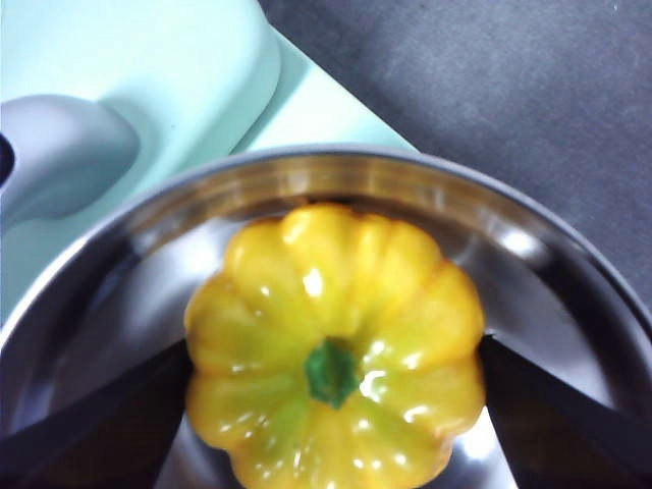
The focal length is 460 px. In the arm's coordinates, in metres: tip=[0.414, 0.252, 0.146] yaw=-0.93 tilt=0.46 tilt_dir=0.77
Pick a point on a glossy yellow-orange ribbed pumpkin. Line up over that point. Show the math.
Glossy yellow-orange ribbed pumpkin: at (336, 392)
Where the gripper would land: (337, 353)
Error right in the picture ≈ 0.001 m
Error up in the picture ≈ -0.002 m
Picture right, in the arm's axes = (cos(yaw), sin(yaw)) = (cos(-0.93), sin(-0.93)) = (0.598, -0.802)
Picture up, in the arm's axes = (-sin(yaw), cos(yaw)) = (0.802, 0.598)
Move = error right × picture right + error up × picture up = 0.001 × (0.598, -0.802) + (-0.002) × (0.802, 0.598) = (-0.001, -0.002) m
Target = tip + move = (0.414, 0.252) + (-0.001, -0.002) = (0.413, 0.250) m
Distance to move = √((-0.001)² + (-0.002)²) = 0.002 m
Lined up already (within 0.02 m)? 0.002 < 0.02, so yes
